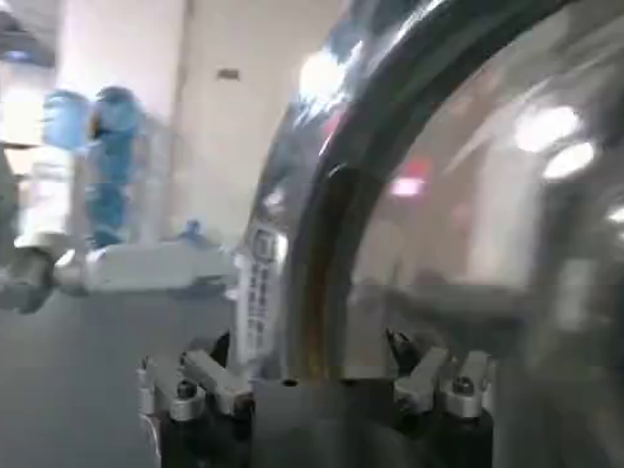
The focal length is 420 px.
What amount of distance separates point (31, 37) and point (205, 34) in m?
1.114

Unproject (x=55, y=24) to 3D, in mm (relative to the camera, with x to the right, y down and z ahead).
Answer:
(-1680, -1365, 2680)

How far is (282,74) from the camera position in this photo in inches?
116.92

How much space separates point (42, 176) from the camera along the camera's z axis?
2.443m

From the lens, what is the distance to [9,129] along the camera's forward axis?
2.634 meters

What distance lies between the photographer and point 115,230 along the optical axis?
8.565ft

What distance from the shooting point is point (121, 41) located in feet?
8.971

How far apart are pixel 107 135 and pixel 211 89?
0.757 metres

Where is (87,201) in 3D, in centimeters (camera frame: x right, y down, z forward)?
(-140.6, -20.1, 256.1)

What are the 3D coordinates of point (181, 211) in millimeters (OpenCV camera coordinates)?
(-894, -150, 2836)

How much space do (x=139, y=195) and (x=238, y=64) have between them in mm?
1125

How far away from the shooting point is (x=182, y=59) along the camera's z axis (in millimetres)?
2820

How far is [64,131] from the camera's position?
244.1cm

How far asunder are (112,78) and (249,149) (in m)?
1.005

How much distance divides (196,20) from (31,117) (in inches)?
49.84

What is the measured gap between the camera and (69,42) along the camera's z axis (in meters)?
2.667

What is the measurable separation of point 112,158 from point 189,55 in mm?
882

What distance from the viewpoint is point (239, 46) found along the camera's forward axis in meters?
2.906
